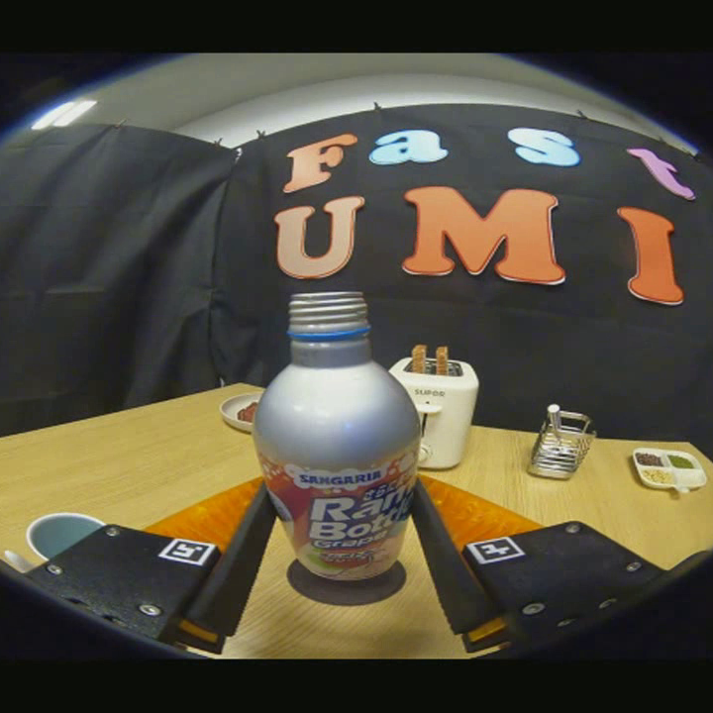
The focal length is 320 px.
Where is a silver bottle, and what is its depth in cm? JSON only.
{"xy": [335, 426], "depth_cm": 10.0}
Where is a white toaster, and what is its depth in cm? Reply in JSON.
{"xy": [443, 411], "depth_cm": 43.6}
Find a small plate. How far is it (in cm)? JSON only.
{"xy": [239, 403], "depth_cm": 71.7}
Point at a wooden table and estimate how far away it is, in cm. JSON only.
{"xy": [118, 459], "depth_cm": 41.6}
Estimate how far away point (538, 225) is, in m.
0.55
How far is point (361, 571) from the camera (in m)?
0.13
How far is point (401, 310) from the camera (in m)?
0.77
